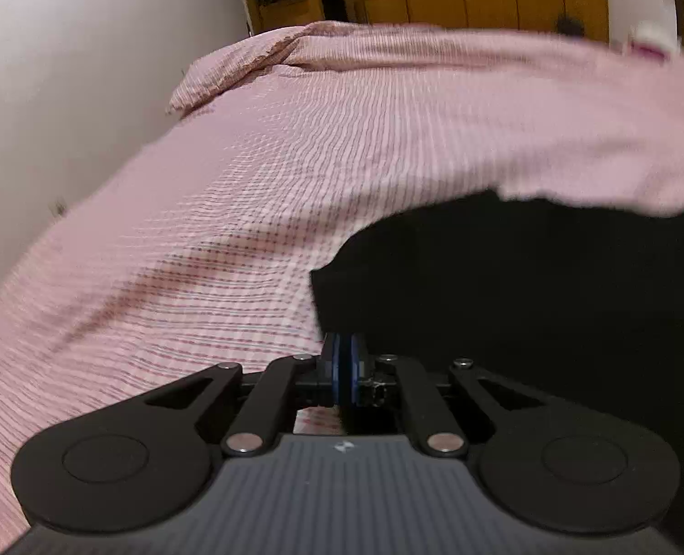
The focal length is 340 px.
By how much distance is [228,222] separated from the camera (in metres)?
0.27

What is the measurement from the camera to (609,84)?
45.6 centimetres

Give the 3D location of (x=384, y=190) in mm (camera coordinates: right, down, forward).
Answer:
(31, -64, 245)

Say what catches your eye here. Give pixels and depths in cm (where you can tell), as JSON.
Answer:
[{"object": "white wall", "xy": [74, 90]}, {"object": "pink checked bedcover", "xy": [300, 158], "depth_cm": 34.1}, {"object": "black garment", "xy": [528, 295], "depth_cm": 16.8}]

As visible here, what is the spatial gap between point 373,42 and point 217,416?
0.83 metres

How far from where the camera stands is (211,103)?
64.7 cm

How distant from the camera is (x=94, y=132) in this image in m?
1.28

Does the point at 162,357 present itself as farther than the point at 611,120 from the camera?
No

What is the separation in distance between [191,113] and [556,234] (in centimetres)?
82.6

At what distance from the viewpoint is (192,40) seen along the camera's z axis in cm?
187.5

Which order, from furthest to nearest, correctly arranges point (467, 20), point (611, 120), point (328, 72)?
1. point (467, 20)
2. point (328, 72)
3. point (611, 120)

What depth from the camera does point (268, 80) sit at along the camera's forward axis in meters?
0.67

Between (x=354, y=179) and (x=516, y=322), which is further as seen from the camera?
(x=354, y=179)

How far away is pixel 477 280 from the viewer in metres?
0.18

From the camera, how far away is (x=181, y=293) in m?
0.22

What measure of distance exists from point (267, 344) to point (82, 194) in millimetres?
1707

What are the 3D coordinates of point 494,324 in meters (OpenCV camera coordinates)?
(0.077, 0.024, 0.160)

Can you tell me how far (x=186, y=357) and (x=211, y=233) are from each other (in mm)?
104
